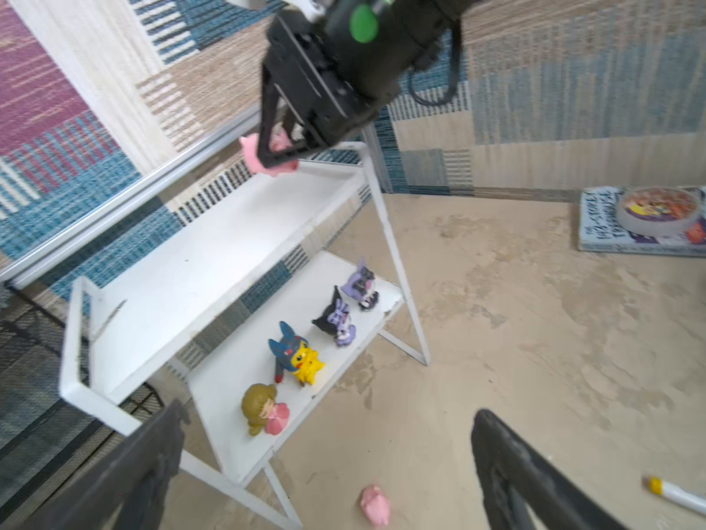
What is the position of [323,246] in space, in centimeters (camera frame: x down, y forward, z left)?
(-5.2, 85.1, 9.1)

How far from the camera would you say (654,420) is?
1.229 feet

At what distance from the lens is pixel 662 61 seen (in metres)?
0.484

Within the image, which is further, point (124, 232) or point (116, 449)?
point (124, 232)

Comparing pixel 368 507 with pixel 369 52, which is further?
pixel 368 507

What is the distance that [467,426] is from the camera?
1.396 feet

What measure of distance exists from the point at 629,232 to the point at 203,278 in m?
0.647

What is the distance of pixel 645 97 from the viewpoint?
522mm

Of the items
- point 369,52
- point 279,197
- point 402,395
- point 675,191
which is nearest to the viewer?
point 369,52

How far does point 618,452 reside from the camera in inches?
14.34

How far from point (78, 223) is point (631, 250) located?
0.861 metres

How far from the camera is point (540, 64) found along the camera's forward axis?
0.565 metres

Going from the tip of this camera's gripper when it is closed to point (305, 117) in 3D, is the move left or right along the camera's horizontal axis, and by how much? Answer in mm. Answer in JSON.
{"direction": "left", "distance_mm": 20}

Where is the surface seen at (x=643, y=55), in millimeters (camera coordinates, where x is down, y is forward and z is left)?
(-301, 491, -444)

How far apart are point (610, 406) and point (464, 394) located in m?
0.162

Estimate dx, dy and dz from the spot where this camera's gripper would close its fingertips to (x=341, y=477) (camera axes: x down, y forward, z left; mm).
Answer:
(233, 334, 9)

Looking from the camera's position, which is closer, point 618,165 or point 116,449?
point 116,449

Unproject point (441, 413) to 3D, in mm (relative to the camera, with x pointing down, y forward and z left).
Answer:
(198, 447, -125)

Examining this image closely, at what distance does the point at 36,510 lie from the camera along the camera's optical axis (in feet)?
1.491

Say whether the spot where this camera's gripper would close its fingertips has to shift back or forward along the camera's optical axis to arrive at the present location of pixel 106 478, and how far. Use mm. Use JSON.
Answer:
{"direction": "back", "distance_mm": 32}

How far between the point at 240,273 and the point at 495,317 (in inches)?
17.36

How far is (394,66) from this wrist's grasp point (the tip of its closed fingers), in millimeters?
171

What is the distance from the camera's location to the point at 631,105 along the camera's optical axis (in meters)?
0.537

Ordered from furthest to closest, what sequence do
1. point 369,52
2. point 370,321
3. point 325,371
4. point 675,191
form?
point 675,191, point 370,321, point 325,371, point 369,52

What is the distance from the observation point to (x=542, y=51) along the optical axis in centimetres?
55.0

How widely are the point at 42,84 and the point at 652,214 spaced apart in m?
0.931

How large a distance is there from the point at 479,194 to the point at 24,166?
3.006 ft
